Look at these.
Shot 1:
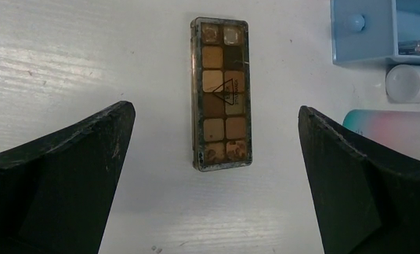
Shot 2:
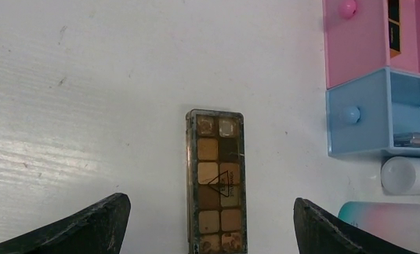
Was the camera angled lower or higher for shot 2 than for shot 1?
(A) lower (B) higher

B

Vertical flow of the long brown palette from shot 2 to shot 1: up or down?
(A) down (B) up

B

